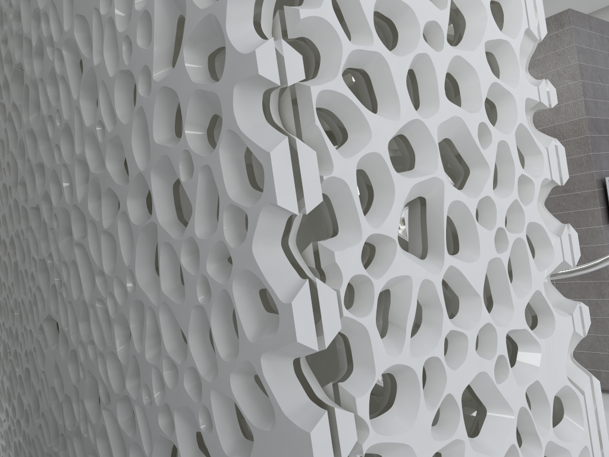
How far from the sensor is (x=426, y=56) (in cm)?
140

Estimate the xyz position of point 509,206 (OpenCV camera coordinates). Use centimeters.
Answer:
(63, -7, 162)

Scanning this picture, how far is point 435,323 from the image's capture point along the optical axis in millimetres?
1332

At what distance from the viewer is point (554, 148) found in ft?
5.86

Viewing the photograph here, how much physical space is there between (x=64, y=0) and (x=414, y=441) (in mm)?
1894

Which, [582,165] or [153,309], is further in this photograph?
[582,165]

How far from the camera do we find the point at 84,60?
183 cm

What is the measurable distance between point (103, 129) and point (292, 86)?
2.99 feet

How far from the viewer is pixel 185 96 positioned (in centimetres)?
129

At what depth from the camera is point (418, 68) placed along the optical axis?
56.0 inches

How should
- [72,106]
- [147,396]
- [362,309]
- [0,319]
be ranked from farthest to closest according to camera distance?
[0,319], [72,106], [147,396], [362,309]

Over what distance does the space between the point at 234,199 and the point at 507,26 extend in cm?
117

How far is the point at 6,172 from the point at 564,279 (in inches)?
155

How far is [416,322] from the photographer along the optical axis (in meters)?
1.44

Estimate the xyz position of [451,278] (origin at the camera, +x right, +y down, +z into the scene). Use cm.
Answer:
(39, 13, 141)

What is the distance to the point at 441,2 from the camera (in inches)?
58.6

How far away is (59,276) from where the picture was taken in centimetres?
246

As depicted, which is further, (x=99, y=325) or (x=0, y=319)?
(x=0, y=319)

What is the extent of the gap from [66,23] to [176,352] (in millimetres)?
1311

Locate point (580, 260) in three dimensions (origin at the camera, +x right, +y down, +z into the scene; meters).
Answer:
(2.07, 0.24, 3.95)

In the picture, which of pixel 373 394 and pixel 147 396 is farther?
pixel 373 394

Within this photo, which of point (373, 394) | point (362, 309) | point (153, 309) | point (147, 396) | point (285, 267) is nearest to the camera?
point (285, 267)

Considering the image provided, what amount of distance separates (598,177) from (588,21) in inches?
47.7
